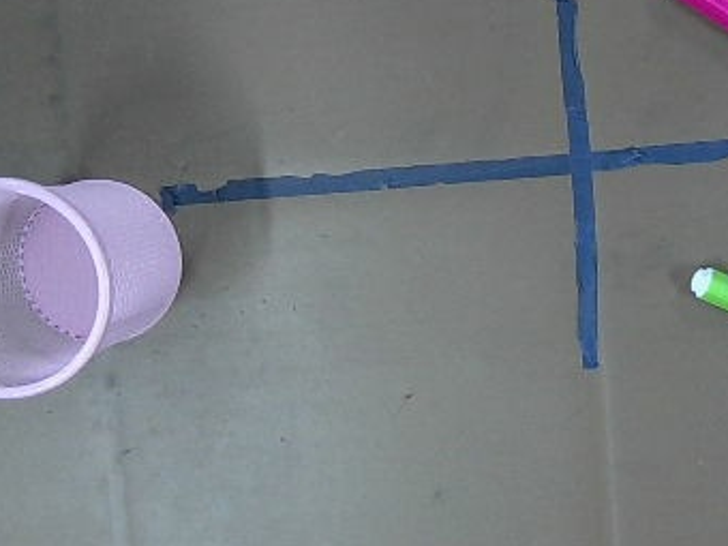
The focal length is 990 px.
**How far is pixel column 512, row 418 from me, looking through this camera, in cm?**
The camera is 49.1 cm from pixel column 512, row 418.

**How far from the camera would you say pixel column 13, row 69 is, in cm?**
It's roughly 51.0 cm from the lens.

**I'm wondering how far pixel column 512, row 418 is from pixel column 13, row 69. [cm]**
About 30.2 cm apart.

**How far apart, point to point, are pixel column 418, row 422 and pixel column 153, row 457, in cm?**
Approximately 13.7 cm.

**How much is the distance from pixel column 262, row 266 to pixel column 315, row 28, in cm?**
They're about 12.0 cm apart.

